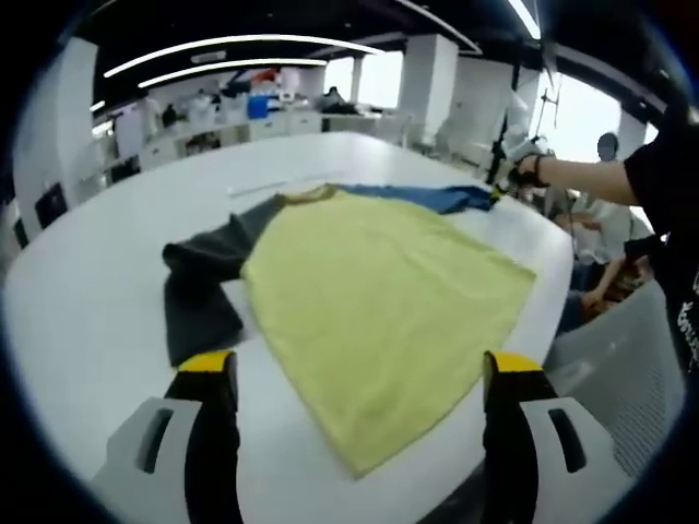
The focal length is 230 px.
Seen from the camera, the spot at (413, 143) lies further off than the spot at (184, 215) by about 294.3 centimeters.
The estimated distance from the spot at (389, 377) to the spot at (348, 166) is 57.7 centimeters.
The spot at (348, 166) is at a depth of 62.5 centimeters.
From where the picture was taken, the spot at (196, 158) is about 68.8 centimeters away.
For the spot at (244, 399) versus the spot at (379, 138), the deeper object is the spot at (379, 138).
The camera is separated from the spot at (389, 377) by 17.8 centimeters.
